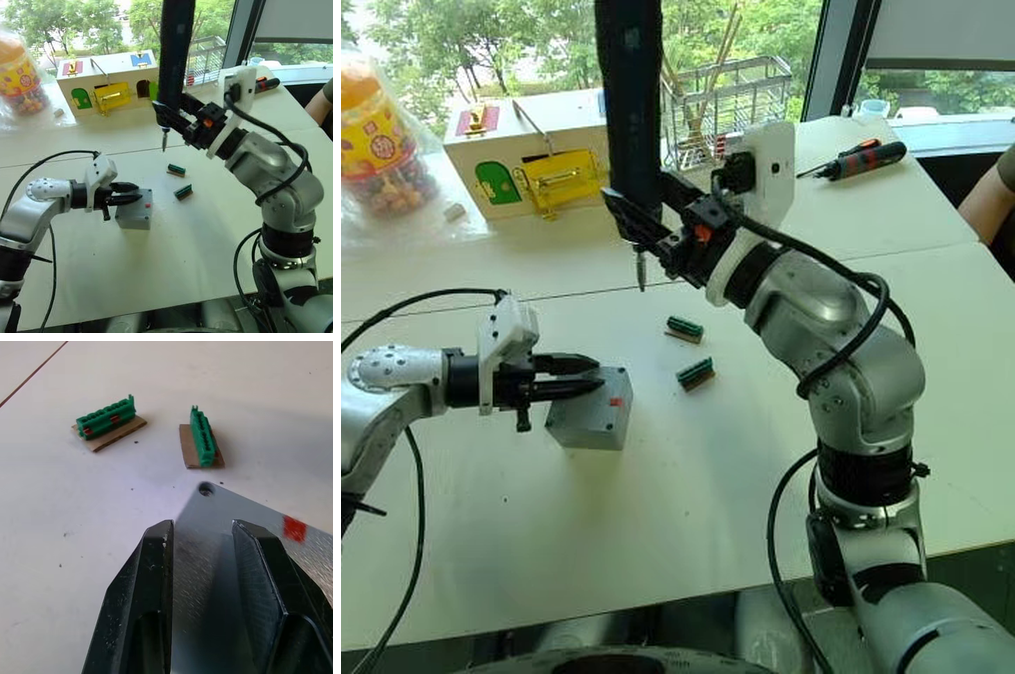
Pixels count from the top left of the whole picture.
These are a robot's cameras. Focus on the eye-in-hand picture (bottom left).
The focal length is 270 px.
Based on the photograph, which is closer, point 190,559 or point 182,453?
point 190,559

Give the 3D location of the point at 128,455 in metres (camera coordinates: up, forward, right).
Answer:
(0.036, 0.189, -0.026)

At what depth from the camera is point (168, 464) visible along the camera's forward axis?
18.7 centimetres

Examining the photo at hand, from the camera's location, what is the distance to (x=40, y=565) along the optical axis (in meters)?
0.140

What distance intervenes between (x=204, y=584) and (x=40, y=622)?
3.17 inches

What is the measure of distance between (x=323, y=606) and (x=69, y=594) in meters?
0.111

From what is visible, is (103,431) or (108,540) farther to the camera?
(103,431)

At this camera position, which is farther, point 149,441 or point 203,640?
point 149,441

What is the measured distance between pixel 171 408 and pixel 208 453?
6.9 cm

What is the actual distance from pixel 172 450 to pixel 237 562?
0.408 ft

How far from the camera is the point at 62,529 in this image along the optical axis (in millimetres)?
152

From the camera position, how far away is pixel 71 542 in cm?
14.8

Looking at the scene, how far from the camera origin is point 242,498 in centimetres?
12.7

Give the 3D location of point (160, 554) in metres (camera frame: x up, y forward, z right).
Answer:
(-0.012, 0.072, -0.002)

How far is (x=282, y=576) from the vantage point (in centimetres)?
6.5

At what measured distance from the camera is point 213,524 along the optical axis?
113mm

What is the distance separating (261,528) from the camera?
0.084m
